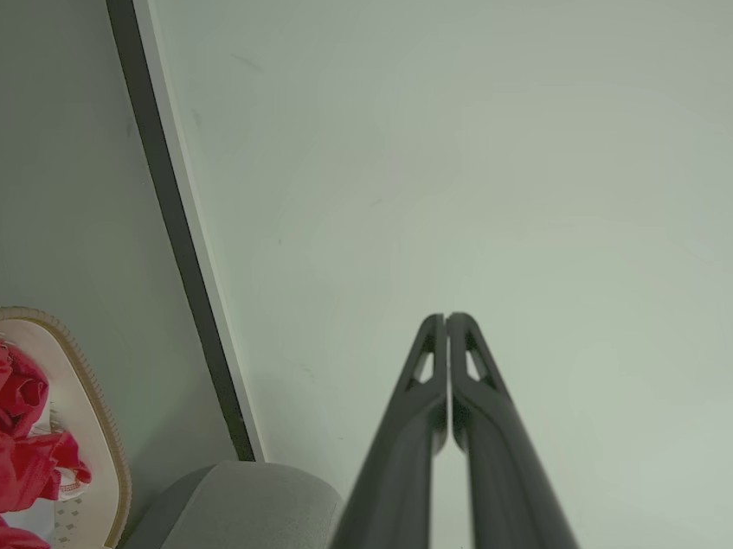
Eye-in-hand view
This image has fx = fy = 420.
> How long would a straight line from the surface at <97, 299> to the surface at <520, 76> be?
68.6 cm
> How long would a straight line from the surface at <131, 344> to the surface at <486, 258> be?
59.2 cm
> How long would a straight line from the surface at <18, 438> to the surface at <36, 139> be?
35.2 cm
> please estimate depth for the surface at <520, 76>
59.3 cm
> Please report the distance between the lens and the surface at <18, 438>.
43.3 cm
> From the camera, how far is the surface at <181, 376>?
83.8 cm
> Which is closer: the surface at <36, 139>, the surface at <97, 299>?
the surface at <36, 139>
